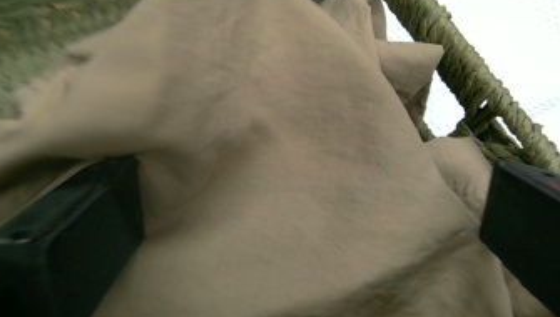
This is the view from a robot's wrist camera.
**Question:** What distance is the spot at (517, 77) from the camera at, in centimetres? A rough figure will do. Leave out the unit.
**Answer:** 26

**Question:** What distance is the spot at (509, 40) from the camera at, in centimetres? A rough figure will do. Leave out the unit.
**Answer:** 27

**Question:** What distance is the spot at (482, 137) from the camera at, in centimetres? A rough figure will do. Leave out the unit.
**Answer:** 12

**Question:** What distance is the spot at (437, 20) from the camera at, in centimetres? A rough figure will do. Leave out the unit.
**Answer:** 13

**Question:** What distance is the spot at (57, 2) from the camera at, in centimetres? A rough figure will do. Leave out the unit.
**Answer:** 25

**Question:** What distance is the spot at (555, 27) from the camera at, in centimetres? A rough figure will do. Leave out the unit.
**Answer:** 28

